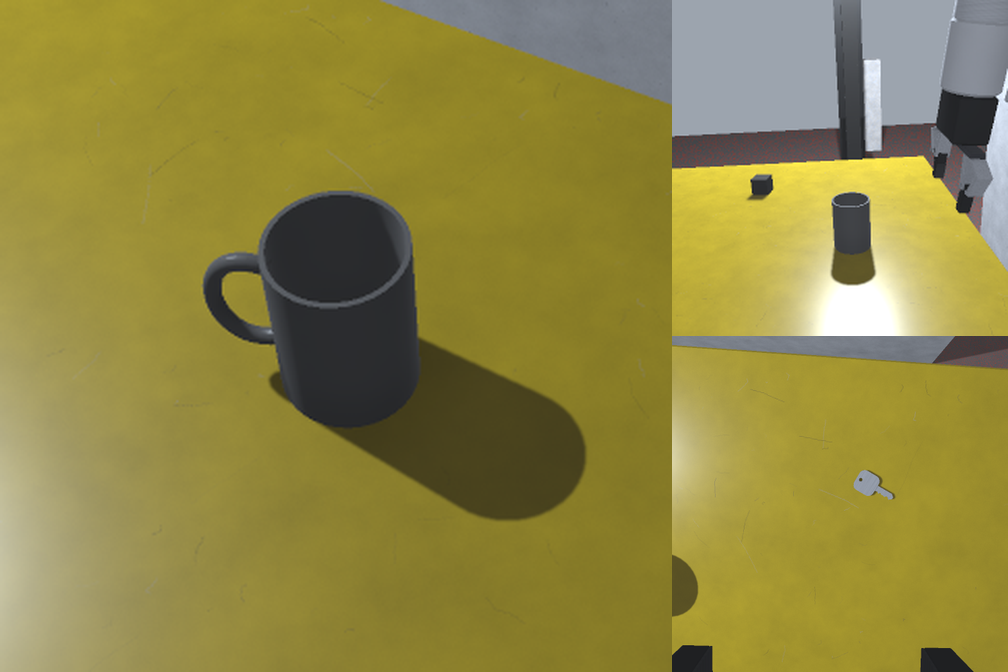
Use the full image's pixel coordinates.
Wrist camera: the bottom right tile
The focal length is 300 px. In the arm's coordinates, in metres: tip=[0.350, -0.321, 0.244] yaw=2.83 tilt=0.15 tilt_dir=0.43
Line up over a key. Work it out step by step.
Key: pixel (870, 485)
Spot straight below the gripper: (843, 517)
Error right in the picture ≈ 0.029 m
Error up in the picture ≈ 0.039 m
Picture right, in the arm's axes = (cos(yaw), sin(yaw)) = (cos(2.83), sin(2.83)) = (-0.952, 0.307)
Picture up, in the arm's axes = (-sin(yaw), cos(yaw)) = (-0.307, -0.952)
Move = error right × picture right + error up × picture up = 0.029 × (-0.952, 0.307) + 0.039 × (-0.307, -0.952) = (-0.040, -0.028) m
New position = tip + move = (0.350, -0.321) + (-0.040, -0.028) = (0.310, -0.349) m
Distance to move = √((-0.040)² + (-0.028)²) = 0.049 m
Lined up to begin with (within 0.02 m)? 0.049 ≥ 0.02, so no
